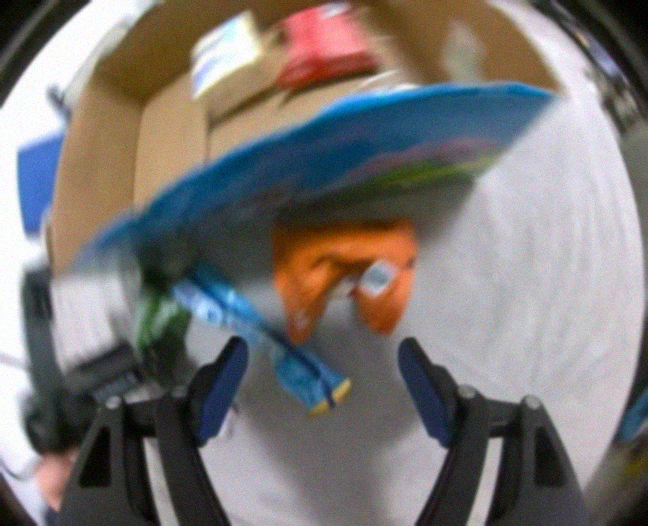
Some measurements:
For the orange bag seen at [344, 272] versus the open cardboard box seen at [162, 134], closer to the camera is the orange bag.
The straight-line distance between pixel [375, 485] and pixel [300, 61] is thirty-three centimetres.
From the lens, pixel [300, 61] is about thirteen centimetres away.
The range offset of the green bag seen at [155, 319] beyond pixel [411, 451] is three centimetres.
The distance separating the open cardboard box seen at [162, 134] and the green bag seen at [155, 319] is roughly eighteen centimetres.
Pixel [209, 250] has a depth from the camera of eighteen centimetres.
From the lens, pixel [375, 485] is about fifteen centimetres away.
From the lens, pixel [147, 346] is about seventeen centimetres away.
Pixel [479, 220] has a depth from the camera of thirteen centimetres.
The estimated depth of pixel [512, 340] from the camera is thirteen centimetres.
